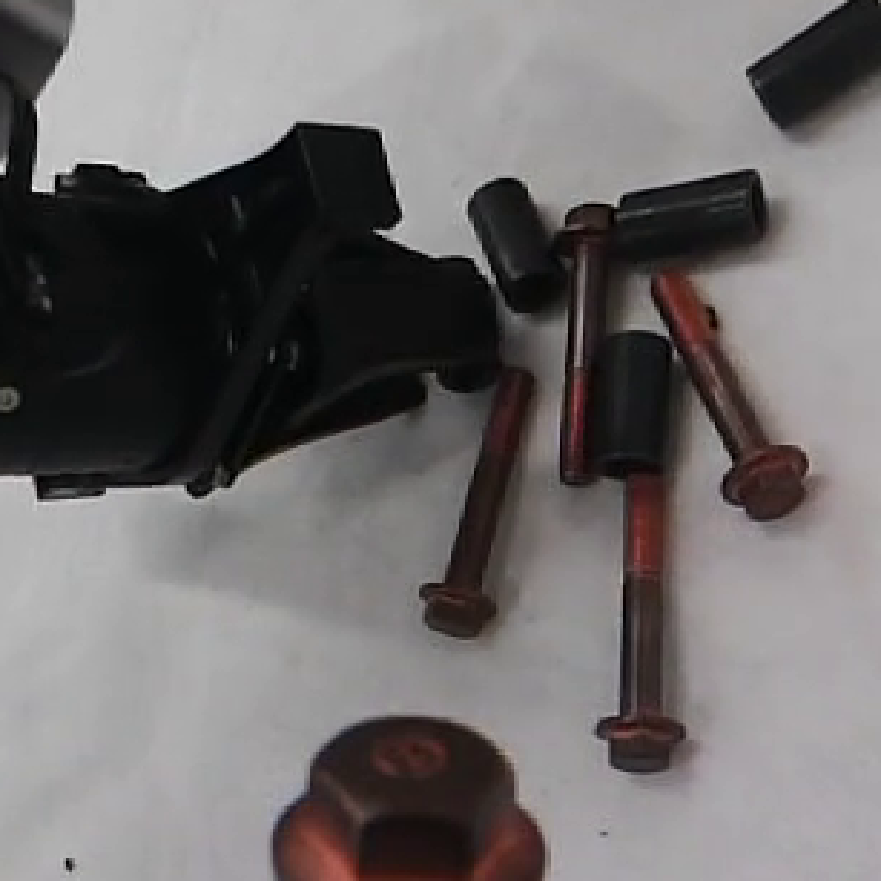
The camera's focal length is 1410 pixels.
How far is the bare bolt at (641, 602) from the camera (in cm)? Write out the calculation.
True size ~ 7.4 cm
Endpoints: (641, 472), (641, 773)
Apparent size = 773 - 472 = 301 px
Depth = focal length * true size / apparent size = 1410 * 7.4 / 301 = 34.7 cm
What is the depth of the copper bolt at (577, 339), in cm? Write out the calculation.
True size ~ 7.3 cm
Endpoints: (567, 482), (588, 205)
Apparent size = sqrt((588 - 567)**2 + (482 - 205)**2) = 278 px
Depth = focal length * true size / apparent size = 1410 * 7.3 / 278 = 37.0 cm
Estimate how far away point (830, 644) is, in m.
0.317
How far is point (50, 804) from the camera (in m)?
0.417
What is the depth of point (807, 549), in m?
0.326
